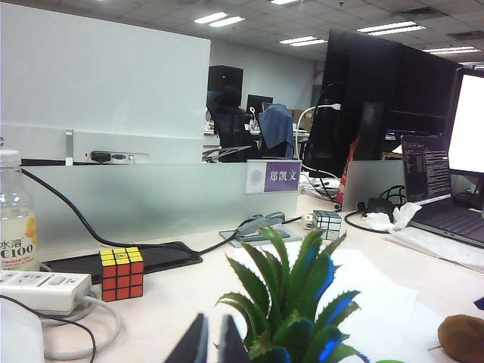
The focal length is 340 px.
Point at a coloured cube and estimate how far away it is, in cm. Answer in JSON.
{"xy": [123, 264], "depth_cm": 49.8}
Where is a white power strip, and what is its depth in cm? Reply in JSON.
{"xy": [51, 293], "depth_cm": 43.7}
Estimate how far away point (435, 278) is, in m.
0.669
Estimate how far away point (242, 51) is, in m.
6.112
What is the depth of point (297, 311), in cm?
19.3
